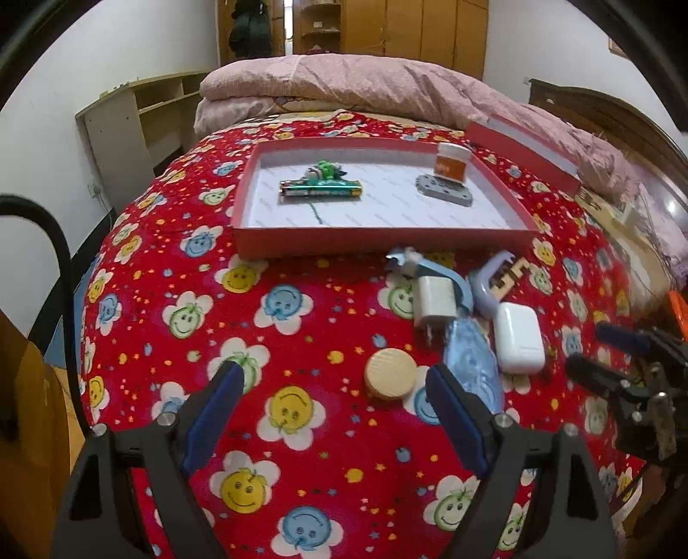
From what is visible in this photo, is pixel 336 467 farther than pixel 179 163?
No

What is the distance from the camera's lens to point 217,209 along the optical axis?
0.23m

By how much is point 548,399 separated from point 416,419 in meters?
0.12

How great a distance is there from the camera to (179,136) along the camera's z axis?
1.54 meters

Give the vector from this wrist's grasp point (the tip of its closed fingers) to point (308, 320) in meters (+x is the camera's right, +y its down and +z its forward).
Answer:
(-0.016, -0.017, 0.044)

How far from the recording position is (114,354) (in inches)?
5.73

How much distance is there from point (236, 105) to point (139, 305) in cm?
74.2

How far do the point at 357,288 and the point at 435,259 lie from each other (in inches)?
2.85

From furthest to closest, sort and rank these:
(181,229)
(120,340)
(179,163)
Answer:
(179,163) → (181,229) → (120,340)

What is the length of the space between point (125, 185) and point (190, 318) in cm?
138.5

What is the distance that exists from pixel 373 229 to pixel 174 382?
0.17m

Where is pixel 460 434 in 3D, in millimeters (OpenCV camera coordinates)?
(44, 49, 74)

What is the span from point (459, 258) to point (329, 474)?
193mm

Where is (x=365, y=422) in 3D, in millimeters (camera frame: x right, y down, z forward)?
(18, 74, 139)

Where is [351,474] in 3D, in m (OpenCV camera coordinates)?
(0.010, 0.100, 0.121)

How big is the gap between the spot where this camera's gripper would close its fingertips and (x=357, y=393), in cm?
3.4

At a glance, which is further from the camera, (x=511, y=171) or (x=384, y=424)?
(x=511, y=171)

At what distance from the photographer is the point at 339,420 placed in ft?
0.46

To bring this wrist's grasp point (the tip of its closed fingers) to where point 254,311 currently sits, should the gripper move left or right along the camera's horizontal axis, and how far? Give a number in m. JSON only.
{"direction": "left", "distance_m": 0.054}

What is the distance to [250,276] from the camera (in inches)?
7.54

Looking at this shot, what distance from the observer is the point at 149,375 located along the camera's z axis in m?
0.14

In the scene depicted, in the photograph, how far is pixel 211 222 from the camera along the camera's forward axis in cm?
22.1

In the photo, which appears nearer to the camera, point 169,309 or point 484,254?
point 169,309

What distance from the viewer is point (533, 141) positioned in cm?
42.6

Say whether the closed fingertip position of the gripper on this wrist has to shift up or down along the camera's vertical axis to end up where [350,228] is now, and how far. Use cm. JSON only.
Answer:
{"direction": "up", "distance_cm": 7.8}

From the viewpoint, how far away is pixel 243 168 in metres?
0.29

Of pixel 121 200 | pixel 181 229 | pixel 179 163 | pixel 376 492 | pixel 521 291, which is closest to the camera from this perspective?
pixel 376 492
